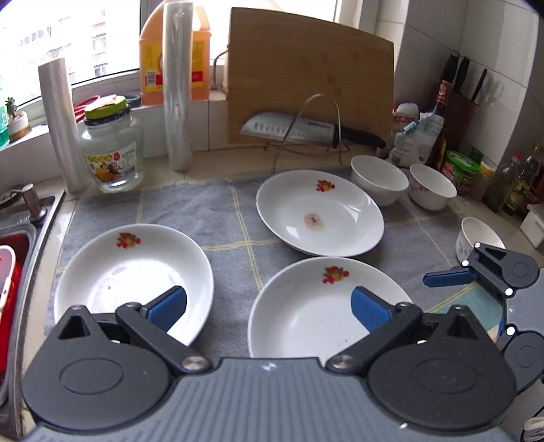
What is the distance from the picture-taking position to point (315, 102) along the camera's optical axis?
0.417 metres

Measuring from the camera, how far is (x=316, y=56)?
0.382 meters

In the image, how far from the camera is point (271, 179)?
0.381 m

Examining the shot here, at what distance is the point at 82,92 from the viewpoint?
40.0 cm

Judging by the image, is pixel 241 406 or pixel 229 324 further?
pixel 229 324

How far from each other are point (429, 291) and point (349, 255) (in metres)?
0.139

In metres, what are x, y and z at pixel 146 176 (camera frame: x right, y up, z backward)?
(-0.225, 0.096, -0.422)

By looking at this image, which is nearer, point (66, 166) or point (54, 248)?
point (54, 248)

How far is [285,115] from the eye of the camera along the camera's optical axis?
16.08 inches

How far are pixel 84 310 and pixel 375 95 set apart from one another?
1.869 ft

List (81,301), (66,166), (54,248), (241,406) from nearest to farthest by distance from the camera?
(241,406) < (81,301) < (54,248) < (66,166)

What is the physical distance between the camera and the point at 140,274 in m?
0.264

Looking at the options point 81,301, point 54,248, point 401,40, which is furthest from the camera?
point 401,40

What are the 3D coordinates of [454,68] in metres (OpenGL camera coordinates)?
(0.484, 0.416, -0.423)

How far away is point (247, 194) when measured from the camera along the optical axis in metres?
0.399

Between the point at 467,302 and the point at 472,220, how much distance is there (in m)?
0.150

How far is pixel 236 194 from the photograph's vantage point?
1.282ft

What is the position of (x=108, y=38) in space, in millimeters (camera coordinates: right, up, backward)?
(-366, 436, -368)

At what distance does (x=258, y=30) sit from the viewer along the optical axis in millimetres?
333

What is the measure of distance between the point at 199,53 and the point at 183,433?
501 mm

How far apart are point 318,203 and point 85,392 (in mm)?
383

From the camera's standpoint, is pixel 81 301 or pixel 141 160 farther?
pixel 141 160

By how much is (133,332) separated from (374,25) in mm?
777
